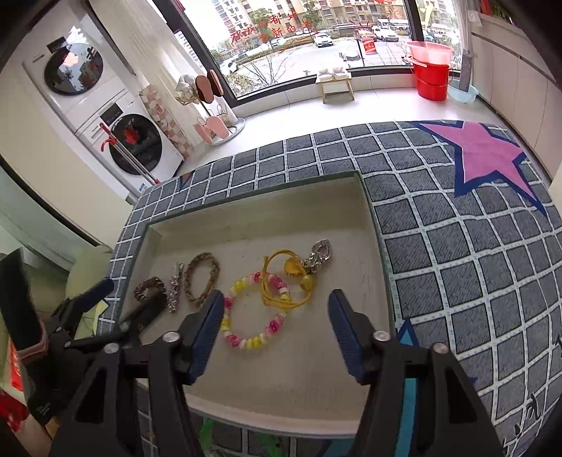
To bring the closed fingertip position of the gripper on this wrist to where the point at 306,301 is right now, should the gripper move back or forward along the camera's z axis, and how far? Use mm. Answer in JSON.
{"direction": "forward", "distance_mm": 39}

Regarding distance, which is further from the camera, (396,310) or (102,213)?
(102,213)

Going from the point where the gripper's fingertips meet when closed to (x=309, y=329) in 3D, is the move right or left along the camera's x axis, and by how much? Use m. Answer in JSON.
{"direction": "right", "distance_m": 0.026}

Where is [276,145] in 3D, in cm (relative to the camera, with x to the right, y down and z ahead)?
(0.2, -14.5, 30.8)

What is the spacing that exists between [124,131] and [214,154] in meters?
0.74

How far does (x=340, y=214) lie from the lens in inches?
7.98

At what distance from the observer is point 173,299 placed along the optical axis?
21.9cm

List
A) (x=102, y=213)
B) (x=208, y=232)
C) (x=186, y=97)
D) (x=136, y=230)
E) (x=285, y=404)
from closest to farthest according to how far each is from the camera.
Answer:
1. (x=285, y=404)
2. (x=208, y=232)
3. (x=136, y=230)
4. (x=102, y=213)
5. (x=186, y=97)

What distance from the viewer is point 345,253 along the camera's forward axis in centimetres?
18.3

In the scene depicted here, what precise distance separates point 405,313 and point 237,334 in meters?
0.14

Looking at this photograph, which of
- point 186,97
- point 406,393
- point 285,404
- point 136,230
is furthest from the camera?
point 186,97

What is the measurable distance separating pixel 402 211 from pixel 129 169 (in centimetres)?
156.7

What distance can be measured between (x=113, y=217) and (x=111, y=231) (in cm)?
7.4

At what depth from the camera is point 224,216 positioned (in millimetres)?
242

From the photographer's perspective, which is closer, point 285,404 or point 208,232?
point 285,404

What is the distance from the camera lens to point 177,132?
60.87 inches

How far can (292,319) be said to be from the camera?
0.17 metres

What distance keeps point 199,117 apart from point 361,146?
5.816 feet

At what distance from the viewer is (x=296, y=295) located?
0.18m

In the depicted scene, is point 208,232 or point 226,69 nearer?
point 208,232

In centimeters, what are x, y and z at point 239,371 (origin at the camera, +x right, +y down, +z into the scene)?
(-3.1, 11.3, 16.0)

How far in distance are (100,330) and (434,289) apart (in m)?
0.47

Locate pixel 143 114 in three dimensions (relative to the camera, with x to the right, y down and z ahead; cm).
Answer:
(-102.6, -98.5, 124.4)

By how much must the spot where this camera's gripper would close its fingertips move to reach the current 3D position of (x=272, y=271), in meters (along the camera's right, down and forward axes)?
(-0.004, -0.007, 0.070)

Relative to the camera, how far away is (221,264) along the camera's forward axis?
0.744ft

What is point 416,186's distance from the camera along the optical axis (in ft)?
0.62

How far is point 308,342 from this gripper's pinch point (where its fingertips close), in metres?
0.06
